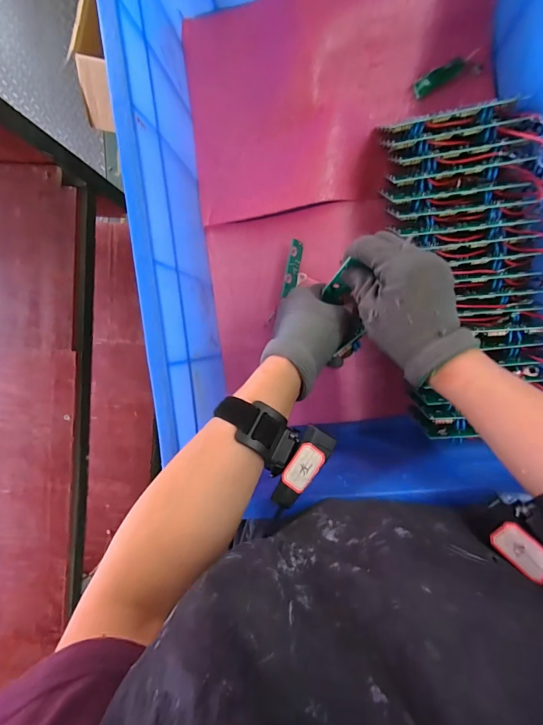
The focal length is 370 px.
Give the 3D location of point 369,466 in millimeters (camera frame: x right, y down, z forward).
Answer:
(99, 104, 373)

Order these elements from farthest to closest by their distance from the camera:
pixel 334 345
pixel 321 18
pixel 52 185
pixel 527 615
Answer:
pixel 52 185 → pixel 321 18 → pixel 334 345 → pixel 527 615

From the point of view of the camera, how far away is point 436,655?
0.149m

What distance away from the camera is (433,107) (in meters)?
0.467

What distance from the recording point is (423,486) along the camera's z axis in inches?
12.79

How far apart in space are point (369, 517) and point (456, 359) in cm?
13.1

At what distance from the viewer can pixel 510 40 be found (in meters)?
0.412

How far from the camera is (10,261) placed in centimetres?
79.2

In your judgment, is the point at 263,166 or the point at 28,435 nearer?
the point at 263,166

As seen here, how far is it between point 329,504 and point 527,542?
5.27 inches

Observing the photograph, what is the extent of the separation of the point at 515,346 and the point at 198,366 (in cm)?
33.3

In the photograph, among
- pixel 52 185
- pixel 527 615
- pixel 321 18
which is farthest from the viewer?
pixel 52 185

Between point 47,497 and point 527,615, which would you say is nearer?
point 527,615

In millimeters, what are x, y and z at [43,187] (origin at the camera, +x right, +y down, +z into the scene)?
(-469, -359, 762)

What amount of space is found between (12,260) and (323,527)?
0.856m

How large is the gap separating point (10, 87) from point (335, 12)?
1492 millimetres

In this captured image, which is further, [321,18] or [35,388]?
[35,388]

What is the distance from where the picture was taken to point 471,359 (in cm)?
27.3

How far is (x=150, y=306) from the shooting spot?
334 millimetres

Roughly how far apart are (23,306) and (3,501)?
433 millimetres

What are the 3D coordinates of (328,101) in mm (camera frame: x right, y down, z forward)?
(72, -329, 469)

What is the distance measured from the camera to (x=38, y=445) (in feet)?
2.670

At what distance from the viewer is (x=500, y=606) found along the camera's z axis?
170 mm
